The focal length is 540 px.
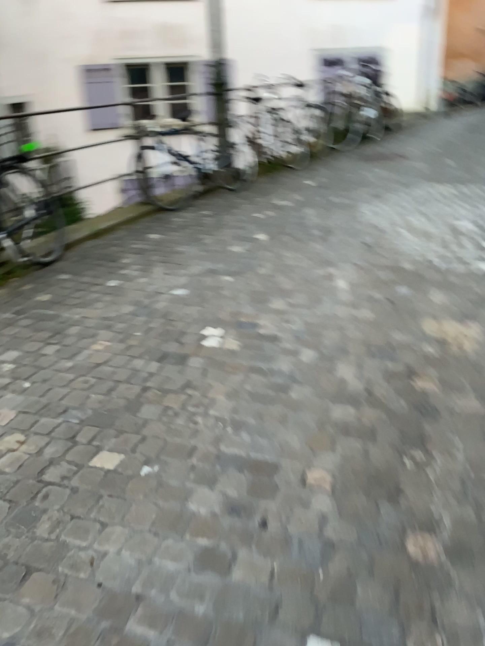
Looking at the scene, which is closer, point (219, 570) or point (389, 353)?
point (219, 570)

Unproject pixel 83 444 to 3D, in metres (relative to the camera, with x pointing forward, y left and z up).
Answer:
(1.94, 0.57, -0.46)

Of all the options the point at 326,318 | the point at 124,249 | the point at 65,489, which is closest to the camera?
the point at 65,489

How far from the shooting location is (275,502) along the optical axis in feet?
5.40

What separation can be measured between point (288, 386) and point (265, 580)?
0.96 meters

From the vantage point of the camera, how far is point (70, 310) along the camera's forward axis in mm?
3102

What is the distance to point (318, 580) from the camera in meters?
1.38

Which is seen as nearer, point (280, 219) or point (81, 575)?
point (81, 575)

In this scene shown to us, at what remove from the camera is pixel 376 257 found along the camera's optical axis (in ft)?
11.9

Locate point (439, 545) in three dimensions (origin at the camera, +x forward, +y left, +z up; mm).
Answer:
(1469, -540, -625)

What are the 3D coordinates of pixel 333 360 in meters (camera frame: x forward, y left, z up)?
(2.42, -0.41, -0.20)

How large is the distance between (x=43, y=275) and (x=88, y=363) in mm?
1468

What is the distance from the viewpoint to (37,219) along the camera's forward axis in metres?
3.92

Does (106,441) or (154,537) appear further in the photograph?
(106,441)

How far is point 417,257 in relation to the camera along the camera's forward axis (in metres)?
3.58

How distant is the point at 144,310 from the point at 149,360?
2.01 ft

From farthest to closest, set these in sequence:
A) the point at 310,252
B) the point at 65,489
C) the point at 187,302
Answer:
the point at 310,252, the point at 187,302, the point at 65,489

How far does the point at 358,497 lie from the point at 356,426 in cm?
36

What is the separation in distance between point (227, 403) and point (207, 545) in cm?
72

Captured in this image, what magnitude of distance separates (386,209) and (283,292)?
2.02 m

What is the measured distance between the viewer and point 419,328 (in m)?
2.66

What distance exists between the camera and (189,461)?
1836 mm

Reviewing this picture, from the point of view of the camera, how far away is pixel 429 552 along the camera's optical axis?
4.75ft
